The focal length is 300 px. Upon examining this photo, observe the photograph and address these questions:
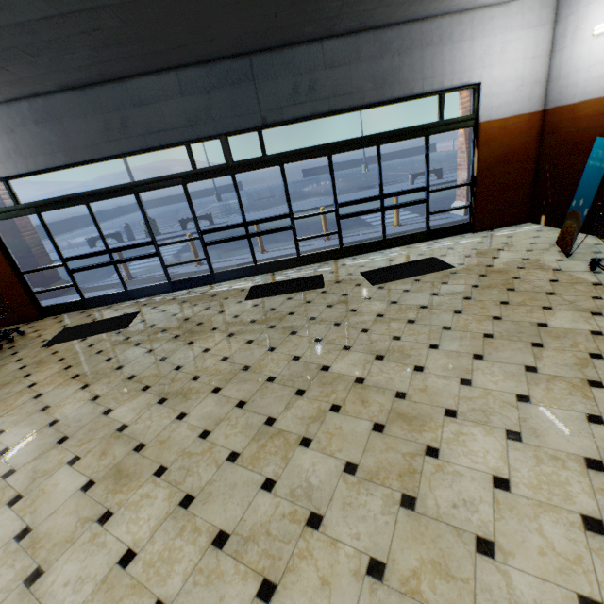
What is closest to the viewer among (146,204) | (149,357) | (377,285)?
(149,357)

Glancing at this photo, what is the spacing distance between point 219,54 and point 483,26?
469cm

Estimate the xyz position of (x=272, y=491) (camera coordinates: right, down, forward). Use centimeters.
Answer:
(-22, 139, 222)

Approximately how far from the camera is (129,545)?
2049mm

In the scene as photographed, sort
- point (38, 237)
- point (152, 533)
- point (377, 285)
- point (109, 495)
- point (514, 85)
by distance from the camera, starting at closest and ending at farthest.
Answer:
1. point (152, 533)
2. point (109, 495)
3. point (377, 285)
4. point (514, 85)
5. point (38, 237)

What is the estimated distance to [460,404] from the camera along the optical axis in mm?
2621

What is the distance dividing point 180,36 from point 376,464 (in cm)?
572

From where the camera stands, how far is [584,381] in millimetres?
2602

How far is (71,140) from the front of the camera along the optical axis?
5559 millimetres

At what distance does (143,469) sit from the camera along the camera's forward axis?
8.54 ft

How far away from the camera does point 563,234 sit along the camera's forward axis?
5.20 m

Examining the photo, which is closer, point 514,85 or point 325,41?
point 325,41

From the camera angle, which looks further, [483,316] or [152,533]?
[483,316]

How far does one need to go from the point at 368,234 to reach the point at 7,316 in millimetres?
8987

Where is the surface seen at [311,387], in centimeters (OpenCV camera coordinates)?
(10, 89, 316)

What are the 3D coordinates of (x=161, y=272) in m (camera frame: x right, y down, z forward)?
(-4.15, -0.88, 8.94)

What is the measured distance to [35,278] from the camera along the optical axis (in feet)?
27.3

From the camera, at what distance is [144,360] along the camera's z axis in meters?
4.34

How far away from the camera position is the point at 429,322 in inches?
153

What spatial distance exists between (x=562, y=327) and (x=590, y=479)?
76.7 inches

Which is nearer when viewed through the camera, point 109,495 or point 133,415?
point 109,495

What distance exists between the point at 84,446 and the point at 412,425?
10.3 feet

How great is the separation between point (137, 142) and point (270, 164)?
2.50m
